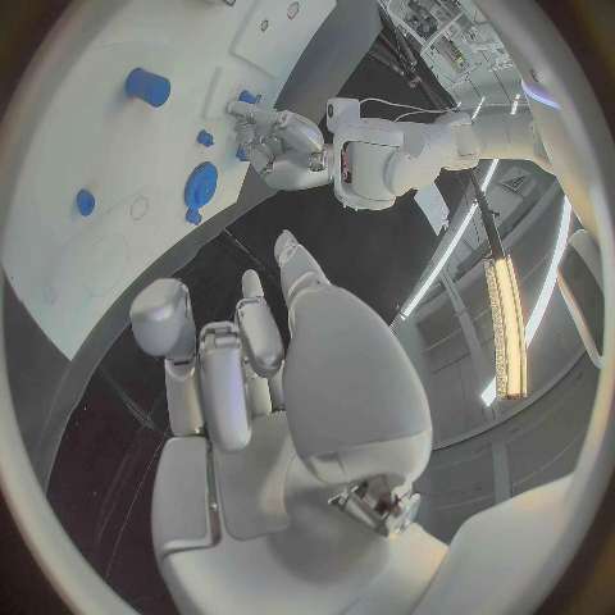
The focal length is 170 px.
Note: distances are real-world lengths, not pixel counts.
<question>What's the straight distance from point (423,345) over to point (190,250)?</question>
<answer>About 10.9 feet, straight-line.</answer>
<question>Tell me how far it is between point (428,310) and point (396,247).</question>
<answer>roughly 6.9 feet</answer>
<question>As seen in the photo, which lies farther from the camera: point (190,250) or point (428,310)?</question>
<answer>Point (428,310) is the more distant one.</answer>
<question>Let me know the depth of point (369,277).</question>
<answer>Somewhere near 3.5 feet.</answer>
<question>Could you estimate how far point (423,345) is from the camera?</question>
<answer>Approximately 8.4 feet.</answer>
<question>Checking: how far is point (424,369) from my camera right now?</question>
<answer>Looks like 7.9 feet.</answer>
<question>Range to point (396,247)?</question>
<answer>It's roughly 3.3 feet from the lens.</answer>
